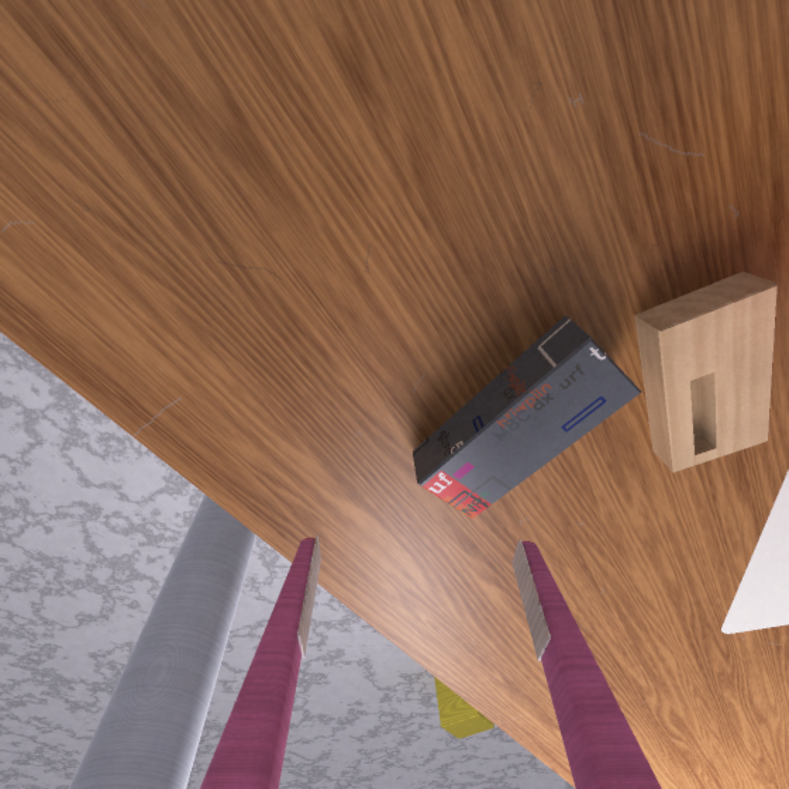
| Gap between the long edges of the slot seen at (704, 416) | 8 mm |
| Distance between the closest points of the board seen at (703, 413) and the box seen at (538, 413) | 10 mm |
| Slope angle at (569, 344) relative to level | 89° |
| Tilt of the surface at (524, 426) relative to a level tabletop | 0° |
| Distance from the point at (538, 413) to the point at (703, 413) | 71 mm |
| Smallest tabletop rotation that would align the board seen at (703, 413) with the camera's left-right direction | 66° |
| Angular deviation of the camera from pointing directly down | 32° |
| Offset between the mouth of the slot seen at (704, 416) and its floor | 8 mm |
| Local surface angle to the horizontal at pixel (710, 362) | 0° |
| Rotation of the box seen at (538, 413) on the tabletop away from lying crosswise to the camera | 48° |
